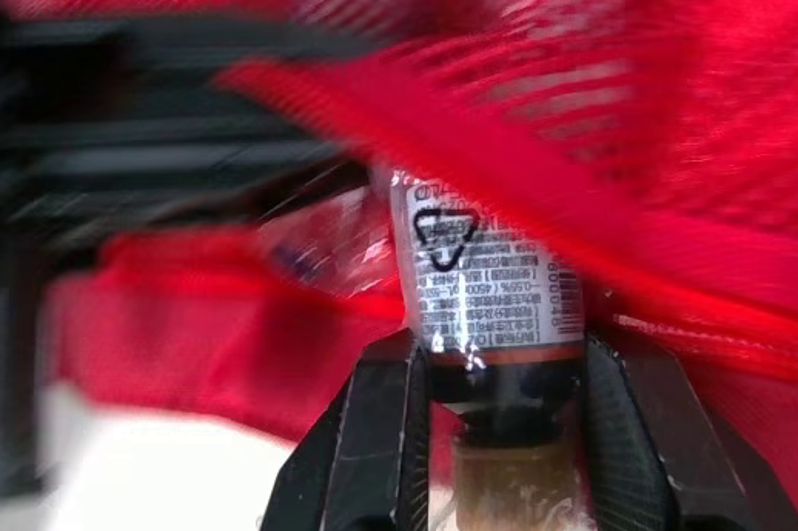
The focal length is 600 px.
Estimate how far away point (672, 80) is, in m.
0.085
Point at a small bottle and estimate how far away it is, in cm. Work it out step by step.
Location: (495, 303)
Opposite edges: (432, 360), (582, 332)
Size in pixels = sqrt((582 - 432)^2 + (360 - 332)^2) = 153 px
Physical size ≈ 2.1 cm
Distance = focal length * physical size / size in pixels = 600 * 2.1 / 153 = 8.2 cm
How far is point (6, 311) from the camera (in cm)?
9.8
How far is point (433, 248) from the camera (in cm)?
8.4
